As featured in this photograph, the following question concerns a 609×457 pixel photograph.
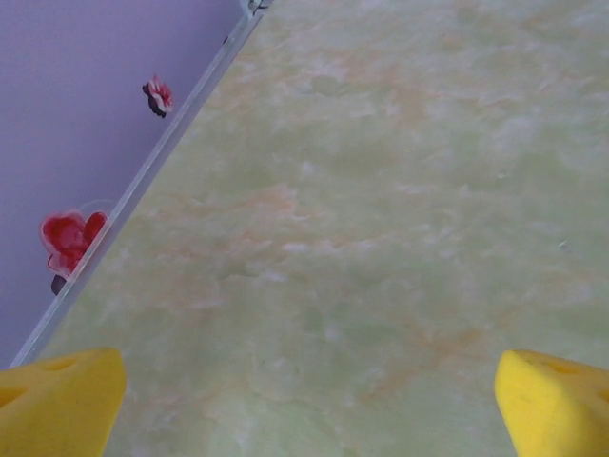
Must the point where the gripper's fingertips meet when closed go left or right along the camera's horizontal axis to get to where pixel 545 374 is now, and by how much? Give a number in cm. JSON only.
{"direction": "right", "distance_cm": 4.8}

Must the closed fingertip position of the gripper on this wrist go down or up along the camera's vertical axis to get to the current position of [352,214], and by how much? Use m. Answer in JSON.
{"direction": "up", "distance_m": 0.039}

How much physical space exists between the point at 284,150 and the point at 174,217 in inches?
4.03

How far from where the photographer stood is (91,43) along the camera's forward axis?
325 millimetres

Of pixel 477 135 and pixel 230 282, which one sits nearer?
pixel 230 282

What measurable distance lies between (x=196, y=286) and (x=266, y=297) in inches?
2.06

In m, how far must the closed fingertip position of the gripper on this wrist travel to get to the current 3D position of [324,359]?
0.13

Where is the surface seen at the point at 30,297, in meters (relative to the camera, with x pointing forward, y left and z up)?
(0.311, 0.230, -0.058)

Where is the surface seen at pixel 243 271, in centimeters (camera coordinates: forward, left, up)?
(25.4, 4.2, -3.0)

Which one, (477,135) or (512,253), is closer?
(512,253)

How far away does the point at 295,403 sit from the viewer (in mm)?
203

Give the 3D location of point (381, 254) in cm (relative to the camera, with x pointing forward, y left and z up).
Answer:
(24.0, -4.9, -1.7)

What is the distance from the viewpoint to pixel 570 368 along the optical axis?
76mm

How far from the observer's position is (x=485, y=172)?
25.7 centimetres

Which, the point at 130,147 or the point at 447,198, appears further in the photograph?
the point at 130,147

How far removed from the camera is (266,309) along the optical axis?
0.24 m

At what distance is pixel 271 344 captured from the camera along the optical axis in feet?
0.73

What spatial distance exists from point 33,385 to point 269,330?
16.6cm

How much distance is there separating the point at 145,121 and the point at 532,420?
0.41 metres

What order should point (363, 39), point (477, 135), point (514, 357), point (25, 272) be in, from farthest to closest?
point (363, 39) > point (25, 272) > point (477, 135) > point (514, 357)

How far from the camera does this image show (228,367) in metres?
0.22

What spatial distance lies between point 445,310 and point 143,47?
0.37 m

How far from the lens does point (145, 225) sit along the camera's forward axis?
0.29m

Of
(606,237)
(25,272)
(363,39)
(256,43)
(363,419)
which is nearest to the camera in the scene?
(363,419)

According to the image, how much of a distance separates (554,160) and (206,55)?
0.40 meters

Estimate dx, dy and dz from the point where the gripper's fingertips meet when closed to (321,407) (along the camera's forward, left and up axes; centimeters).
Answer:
(10.4, -0.8, -6.6)

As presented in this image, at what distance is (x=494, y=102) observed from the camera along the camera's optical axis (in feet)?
0.95
